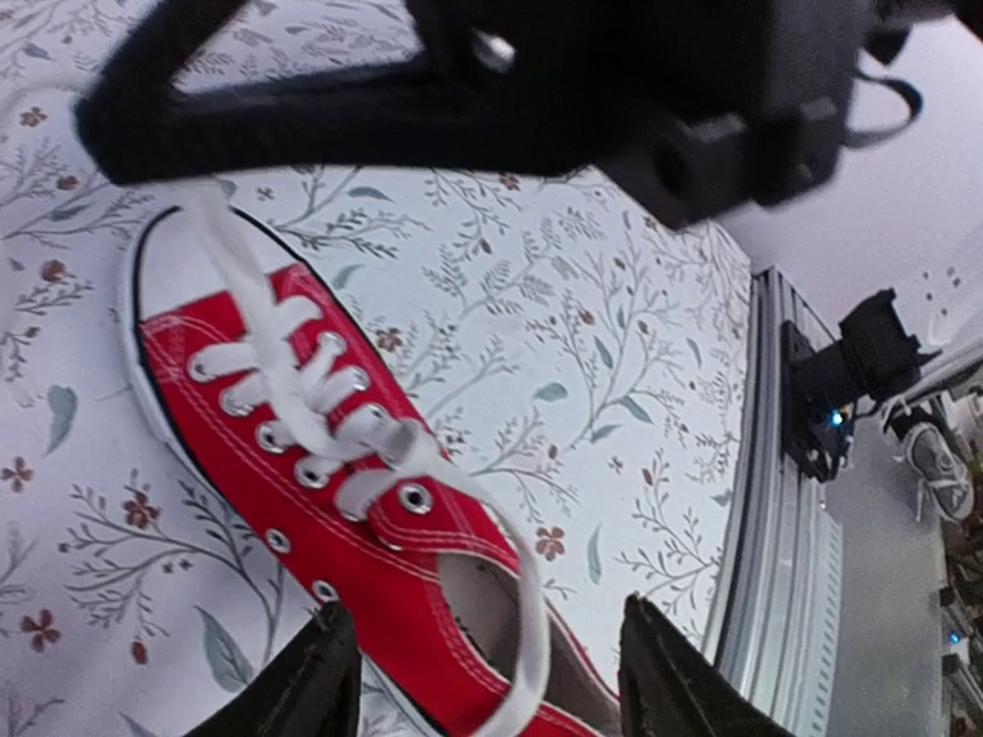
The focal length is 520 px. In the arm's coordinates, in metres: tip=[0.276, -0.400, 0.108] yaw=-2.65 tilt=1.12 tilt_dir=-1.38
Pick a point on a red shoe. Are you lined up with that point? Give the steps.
Red shoe: at (264, 387)
Spot straight below the gripper: (390, 636)
Error right in the image ≈ -0.046 m
Error up in the image ≈ 0.068 m
Image right, in the arm's axes = (cos(yaw), sin(yaw)) = (cos(-2.65), sin(-2.65)) = (-0.882, -0.472)
Image up, in the arm's axes = (-sin(yaw), cos(yaw)) = (0.472, -0.882)
Move = error right * image right + error up * image up = -0.046 * (-0.882, -0.472) + 0.068 * (0.472, -0.882) = (0.073, -0.038) m
New position = tip + move = (0.276, -0.400) + (0.073, -0.038) = (0.349, -0.438) m
Length of the move = sqrt(0.073^2 + (-0.038)^2) = 0.082 m
Lined up (within 0.02 m)? 0.082 >= 0.02, so no
